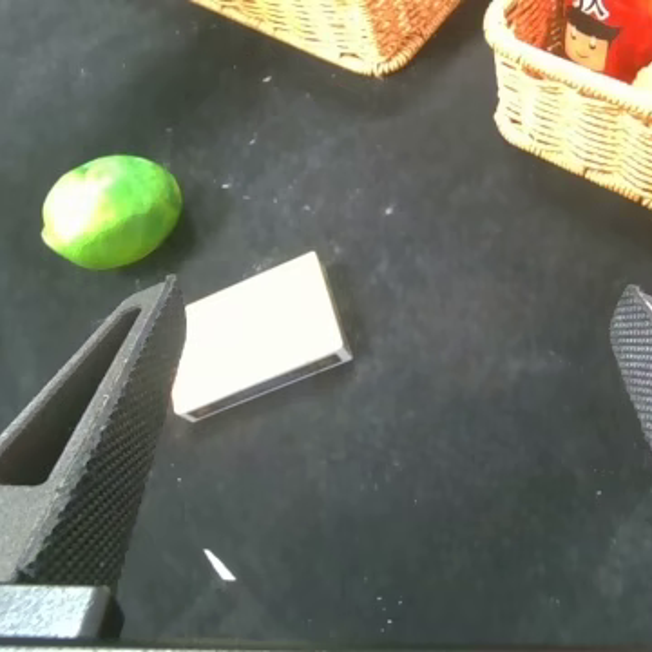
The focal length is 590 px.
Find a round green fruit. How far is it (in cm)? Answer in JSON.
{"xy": [111, 210], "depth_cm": 33.7}
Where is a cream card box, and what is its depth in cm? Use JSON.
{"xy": [259, 335], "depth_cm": 31.2}
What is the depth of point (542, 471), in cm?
25.9
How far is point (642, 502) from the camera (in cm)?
24.3
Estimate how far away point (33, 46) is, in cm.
53.2
